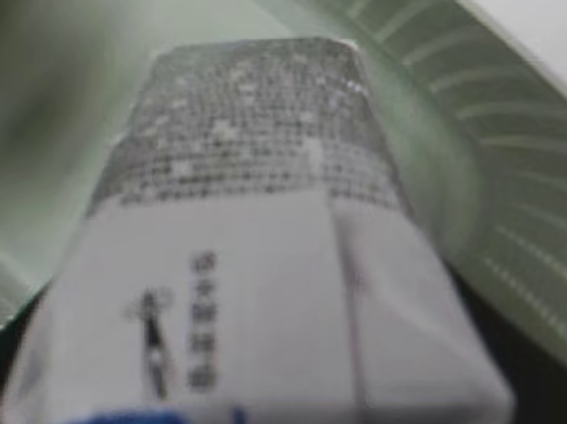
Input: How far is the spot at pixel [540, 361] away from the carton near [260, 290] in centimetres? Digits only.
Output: 3.2
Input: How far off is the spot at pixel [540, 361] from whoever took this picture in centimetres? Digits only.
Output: 8.3
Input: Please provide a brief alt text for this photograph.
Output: White and grey printed package against a green ribbed surface
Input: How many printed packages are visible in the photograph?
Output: There is one printed package visible.
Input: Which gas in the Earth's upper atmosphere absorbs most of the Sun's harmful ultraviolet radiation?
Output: Ozone absorbs most of the Sun's harmful ultraviolet radiation.
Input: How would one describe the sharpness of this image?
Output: The image is blurry, and the small printed text cannot be read clearly.
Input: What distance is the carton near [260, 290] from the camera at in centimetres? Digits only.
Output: 6.8
